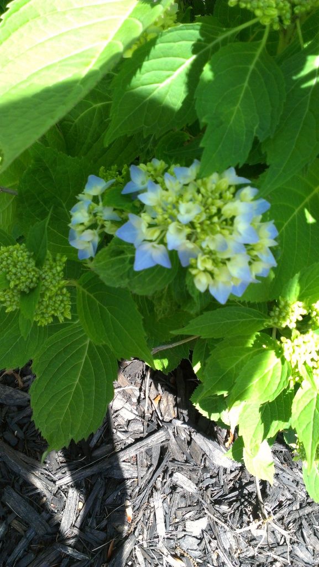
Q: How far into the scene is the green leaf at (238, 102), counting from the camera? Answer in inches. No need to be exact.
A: 16
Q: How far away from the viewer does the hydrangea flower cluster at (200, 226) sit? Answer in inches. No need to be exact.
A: 15
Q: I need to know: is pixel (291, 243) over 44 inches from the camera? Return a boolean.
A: False
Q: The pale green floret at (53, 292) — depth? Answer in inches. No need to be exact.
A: 18
